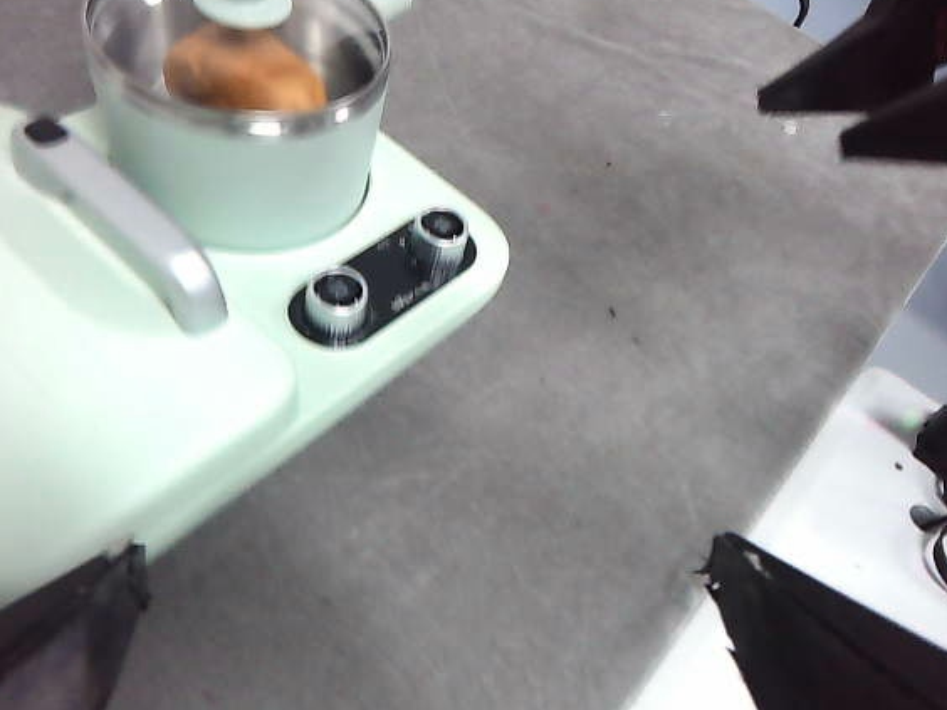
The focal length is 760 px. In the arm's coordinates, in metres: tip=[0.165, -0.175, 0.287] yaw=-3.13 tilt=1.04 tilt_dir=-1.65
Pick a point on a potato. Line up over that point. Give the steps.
Potato: pixel (240, 71)
Going straight down, the gripper lands: below the picture
Offset right in the picture ≈ -0.082 m
Offset up in the picture ≈ 0.317 m
Picture right, in the arm's axes = (cos(yaw), sin(yaw)) = (cos(-3.13), sin(-3.13)) = (-1.000, -0.012)
Picture up, in the arm's axes = (-sin(yaw), cos(yaw)) = (0.012, -1.000)
Move = offset right · picture right + offset up · picture up = -0.082 · (-1.000, -0.012) + 0.317 · (0.012, -1.000) = (0.086, -0.316) m
New position = tip + move = (0.165, -0.175) + (0.086, -0.316) = (0.251, -0.491) m
Distance to move = √(0.086² + (-0.316)²) = 0.327 m
Lined up before moving (within 0.02 m)? 0.327 ≥ 0.02, so no
